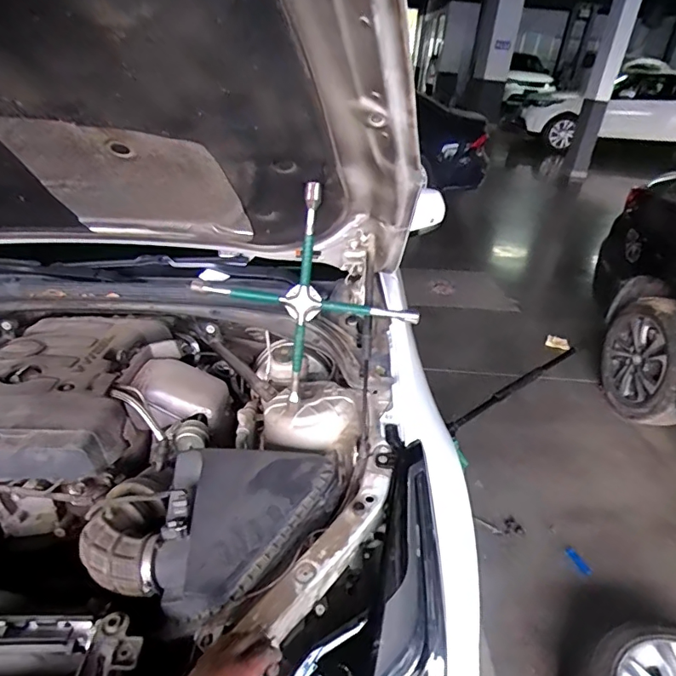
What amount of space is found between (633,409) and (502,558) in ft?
4.187

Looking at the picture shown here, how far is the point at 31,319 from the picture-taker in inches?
52.60

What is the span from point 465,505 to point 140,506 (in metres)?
0.618

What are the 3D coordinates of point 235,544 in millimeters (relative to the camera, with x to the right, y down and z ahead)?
(-166, 334, 779)

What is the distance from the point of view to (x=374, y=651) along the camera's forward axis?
67.8 centimetres

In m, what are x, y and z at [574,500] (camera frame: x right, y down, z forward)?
(0.966, 0.663, 1.969)

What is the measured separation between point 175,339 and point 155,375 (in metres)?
0.197

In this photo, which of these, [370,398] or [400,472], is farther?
[370,398]

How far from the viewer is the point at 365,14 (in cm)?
46.8

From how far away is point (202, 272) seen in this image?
4.633 ft

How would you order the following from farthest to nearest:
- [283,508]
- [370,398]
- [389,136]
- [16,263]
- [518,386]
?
[518,386] > [16,263] > [370,398] > [283,508] > [389,136]

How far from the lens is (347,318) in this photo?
4.231 ft

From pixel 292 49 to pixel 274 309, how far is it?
821mm

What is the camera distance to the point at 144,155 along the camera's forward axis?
835 millimetres

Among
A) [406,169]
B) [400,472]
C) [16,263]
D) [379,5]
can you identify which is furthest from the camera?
[16,263]

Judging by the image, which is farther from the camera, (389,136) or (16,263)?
(16,263)

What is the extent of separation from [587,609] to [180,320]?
1.647m

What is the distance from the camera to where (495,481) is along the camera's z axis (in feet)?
6.789

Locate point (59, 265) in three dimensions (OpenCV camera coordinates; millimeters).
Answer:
(-814, -212, 1405)

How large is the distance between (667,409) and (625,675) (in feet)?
4.752

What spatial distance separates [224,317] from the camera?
4.342 feet

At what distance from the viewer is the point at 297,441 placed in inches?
38.69
